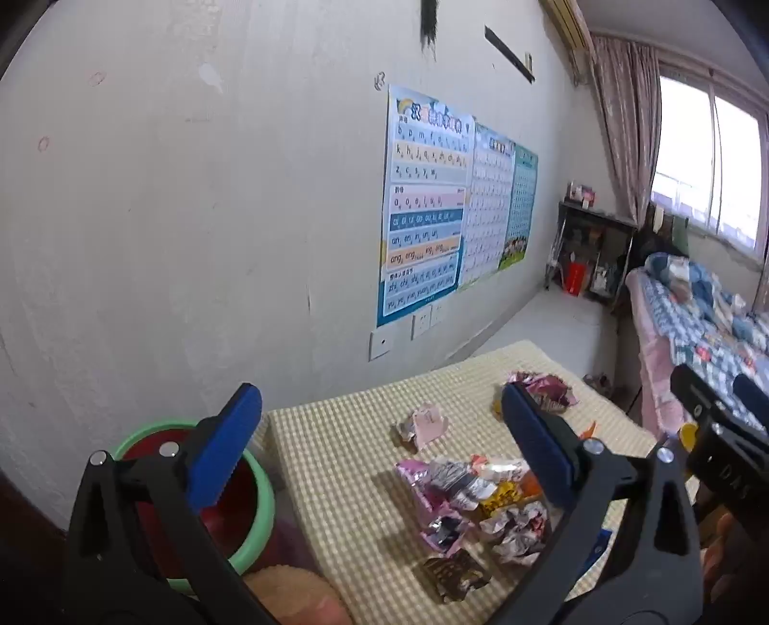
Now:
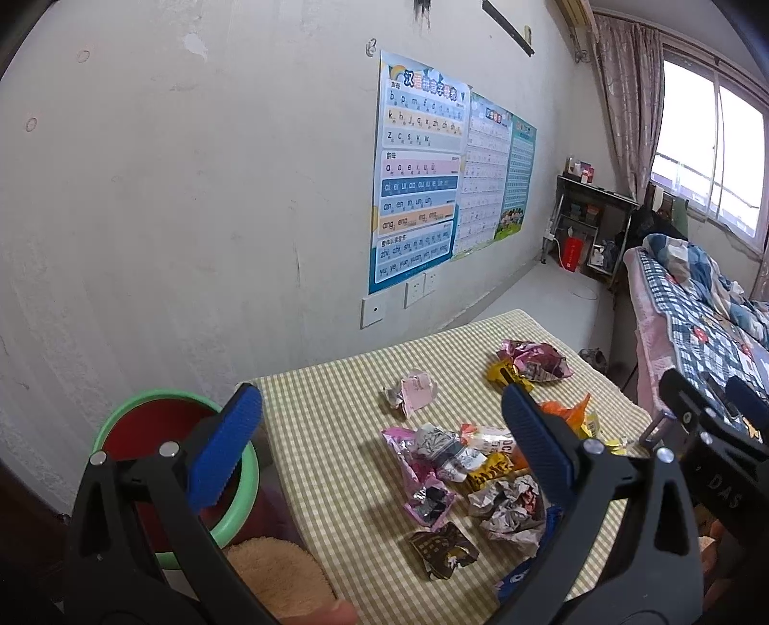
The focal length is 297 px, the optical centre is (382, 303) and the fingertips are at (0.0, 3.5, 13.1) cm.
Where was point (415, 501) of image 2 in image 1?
[430, 530]
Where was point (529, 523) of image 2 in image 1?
[538, 547]
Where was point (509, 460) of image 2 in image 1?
[518, 488]
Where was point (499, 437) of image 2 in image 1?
[508, 467]
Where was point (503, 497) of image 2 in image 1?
[514, 523]
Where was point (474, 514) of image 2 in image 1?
[485, 540]
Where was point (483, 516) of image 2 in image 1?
[494, 541]
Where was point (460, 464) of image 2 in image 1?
[472, 494]
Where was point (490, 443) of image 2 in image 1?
[500, 473]
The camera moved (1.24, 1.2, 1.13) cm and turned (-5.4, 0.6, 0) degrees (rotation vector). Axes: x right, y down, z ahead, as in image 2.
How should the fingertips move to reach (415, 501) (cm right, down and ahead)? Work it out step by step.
In image 1: (430, 530)
Lens distortion: too large to triangulate
Depth by eye ~ 21.0 cm
Right of the camera ~ 2.8 cm
Down from the camera ~ 16.8 cm
Offset = (right, down, depth) - fingertips = (2.8, 16.8, 21.0) - (0.0, 3.5, 13.1) = (2.8, 13.3, 7.9) cm
If I closed now, would that point be between the fingertips? no
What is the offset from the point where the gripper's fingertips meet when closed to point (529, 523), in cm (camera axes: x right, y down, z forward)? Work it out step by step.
In image 1: (538, 547)
Lens distortion: too large to triangulate
Depth by eye ~ 20.7 cm
Right of the camera ~ 14.7 cm
Down from the camera ~ 22.0 cm
Offset = (right, down, depth) - fingertips = (14.7, 22.0, 20.7) - (0.0, 3.5, 13.1) = (14.7, 18.5, 7.6) cm
If I closed now, would that point be between the fingertips? no
